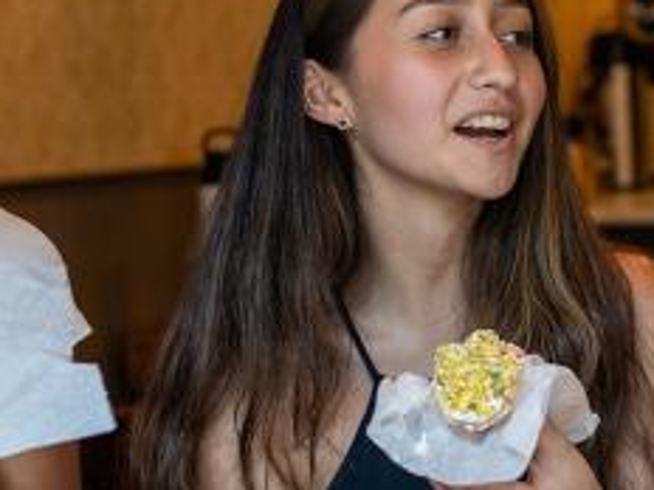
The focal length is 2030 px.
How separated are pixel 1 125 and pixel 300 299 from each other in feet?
6.26

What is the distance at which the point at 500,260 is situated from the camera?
7.05ft

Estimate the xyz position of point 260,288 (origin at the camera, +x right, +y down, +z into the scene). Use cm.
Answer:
(-7, 4, 209)

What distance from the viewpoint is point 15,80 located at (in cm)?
392

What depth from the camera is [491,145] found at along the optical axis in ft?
6.64

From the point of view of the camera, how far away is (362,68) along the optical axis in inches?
82.0

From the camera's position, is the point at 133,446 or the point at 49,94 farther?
the point at 49,94

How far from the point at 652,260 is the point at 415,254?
0.91 ft

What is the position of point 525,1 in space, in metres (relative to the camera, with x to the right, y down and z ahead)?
(0.21, -0.25, 2.11)

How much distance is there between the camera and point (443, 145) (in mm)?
2026

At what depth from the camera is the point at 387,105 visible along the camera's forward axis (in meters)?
2.06

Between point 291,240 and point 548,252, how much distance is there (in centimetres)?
27

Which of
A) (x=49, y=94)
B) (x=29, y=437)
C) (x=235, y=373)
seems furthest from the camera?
(x=49, y=94)

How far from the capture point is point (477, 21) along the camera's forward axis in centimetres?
206

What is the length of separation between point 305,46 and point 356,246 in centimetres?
22

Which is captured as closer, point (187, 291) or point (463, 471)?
point (463, 471)

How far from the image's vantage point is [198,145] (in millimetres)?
4566

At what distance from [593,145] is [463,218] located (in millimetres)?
4556

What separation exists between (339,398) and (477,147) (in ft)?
0.94

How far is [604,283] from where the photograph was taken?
2126 mm

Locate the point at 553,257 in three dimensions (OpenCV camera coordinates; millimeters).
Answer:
(238, 13, 2121)

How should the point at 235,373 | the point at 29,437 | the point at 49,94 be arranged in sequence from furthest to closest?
the point at 49,94, the point at 235,373, the point at 29,437

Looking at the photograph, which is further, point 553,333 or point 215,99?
point 215,99
